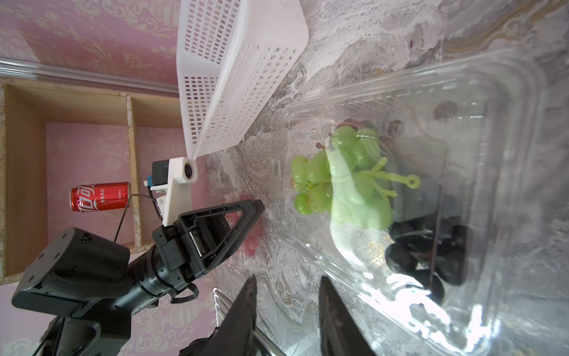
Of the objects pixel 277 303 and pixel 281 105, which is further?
pixel 277 303

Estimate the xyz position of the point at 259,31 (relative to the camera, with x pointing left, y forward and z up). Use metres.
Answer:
(0.024, 0.190, 0.127)

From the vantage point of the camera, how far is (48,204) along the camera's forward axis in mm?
563

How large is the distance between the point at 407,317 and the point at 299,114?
0.23m

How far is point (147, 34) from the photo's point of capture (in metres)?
0.55

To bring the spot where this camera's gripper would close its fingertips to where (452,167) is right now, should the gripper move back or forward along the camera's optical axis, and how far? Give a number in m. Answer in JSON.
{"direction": "forward", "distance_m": 0.045}

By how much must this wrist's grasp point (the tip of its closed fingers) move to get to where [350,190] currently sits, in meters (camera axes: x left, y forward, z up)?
(-0.042, 0.035, 0.041)

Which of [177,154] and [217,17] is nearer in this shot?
[217,17]

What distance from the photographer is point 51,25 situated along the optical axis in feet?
1.59

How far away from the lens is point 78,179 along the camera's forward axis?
0.61 meters

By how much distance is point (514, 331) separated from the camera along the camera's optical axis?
4.76 inches

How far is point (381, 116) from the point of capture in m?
0.18

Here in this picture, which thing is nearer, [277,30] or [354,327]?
[354,327]

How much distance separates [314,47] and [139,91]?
739 millimetres

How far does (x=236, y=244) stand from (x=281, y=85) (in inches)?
8.85

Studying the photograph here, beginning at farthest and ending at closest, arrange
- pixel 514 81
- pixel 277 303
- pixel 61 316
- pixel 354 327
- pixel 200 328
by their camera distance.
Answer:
pixel 200 328 → pixel 277 303 → pixel 61 316 → pixel 514 81 → pixel 354 327

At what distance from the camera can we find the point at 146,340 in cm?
63.0

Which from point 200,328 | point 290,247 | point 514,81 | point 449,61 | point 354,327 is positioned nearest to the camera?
point 354,327

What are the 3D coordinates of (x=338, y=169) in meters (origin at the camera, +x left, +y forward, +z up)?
(-0.037, 0.137, 0.003)

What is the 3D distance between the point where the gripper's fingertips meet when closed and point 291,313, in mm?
281

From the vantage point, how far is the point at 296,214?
0.972 ft

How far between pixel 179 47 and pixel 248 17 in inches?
14.44

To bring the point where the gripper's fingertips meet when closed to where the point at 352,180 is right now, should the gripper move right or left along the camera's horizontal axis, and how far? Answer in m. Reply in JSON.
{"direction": "right", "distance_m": 0.044}

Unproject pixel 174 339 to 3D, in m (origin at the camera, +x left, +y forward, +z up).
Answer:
(0.368, 0.668, -0.515)

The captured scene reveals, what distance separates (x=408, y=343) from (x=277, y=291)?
22.7cm

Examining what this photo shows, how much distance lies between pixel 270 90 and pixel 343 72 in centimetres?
12.2

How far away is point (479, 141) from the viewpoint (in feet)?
0.42
